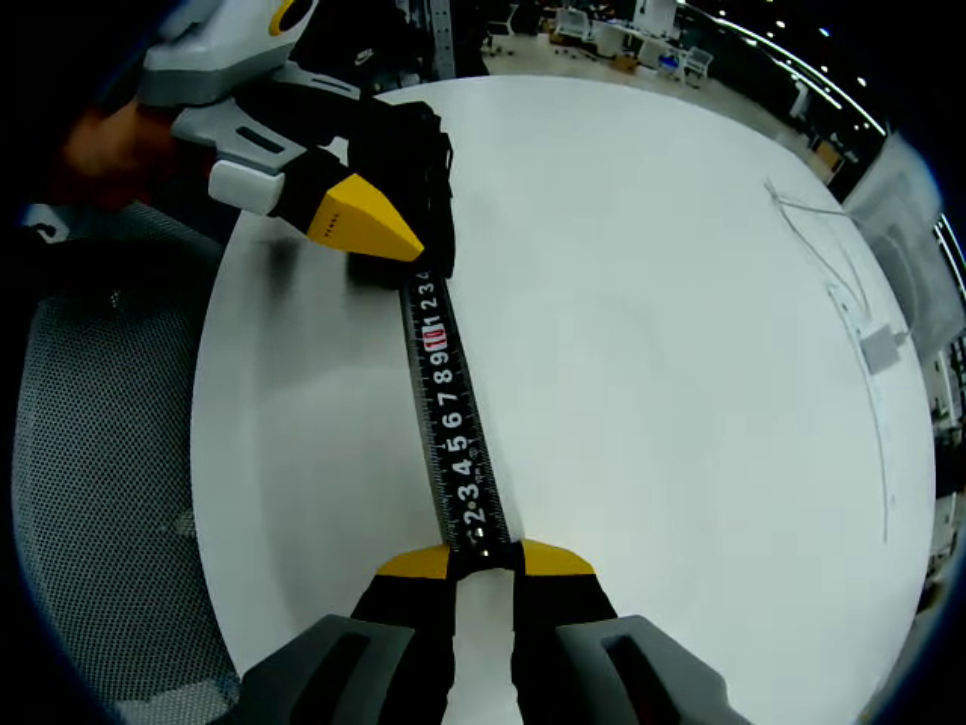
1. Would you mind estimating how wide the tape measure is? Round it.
2 cm
